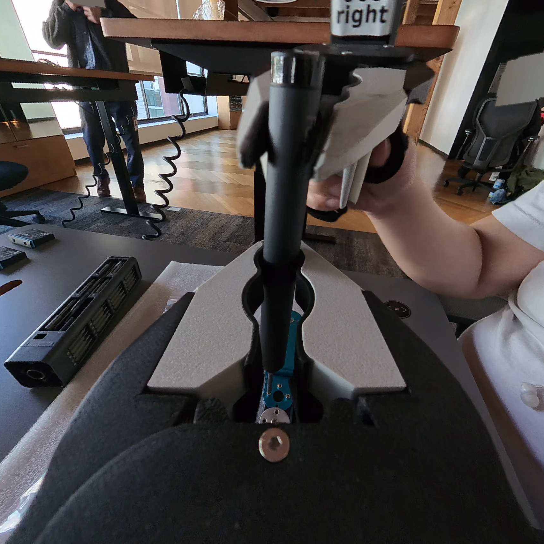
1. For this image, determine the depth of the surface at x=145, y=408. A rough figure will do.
Depth: 0.06 metres.
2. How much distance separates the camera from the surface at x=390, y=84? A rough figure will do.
Estimated at 0.10 metres.
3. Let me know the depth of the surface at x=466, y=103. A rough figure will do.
Around 4.53 metres.
